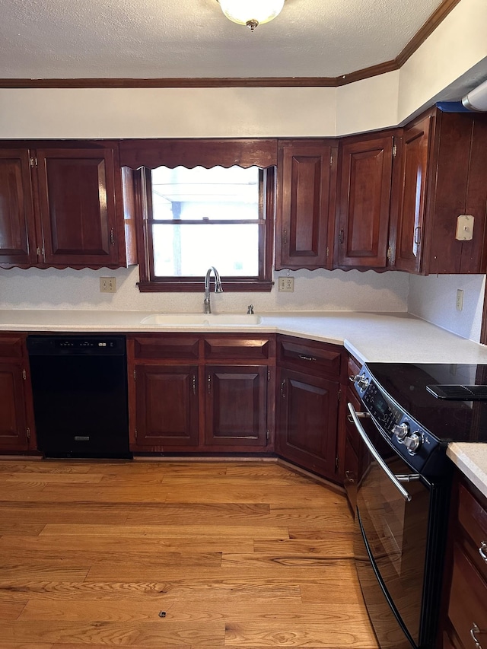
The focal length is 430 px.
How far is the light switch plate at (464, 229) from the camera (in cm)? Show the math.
Edges: (466, 214), (463, 241)
Real size: about 12.6 cm
Size in pixels = sqrt((466 - 463)^2 + (241 - 214)^2) = 27 px
Distance = focal length * real size / size in pixels = 430 * 12.6 / 27 = 200.7 cm
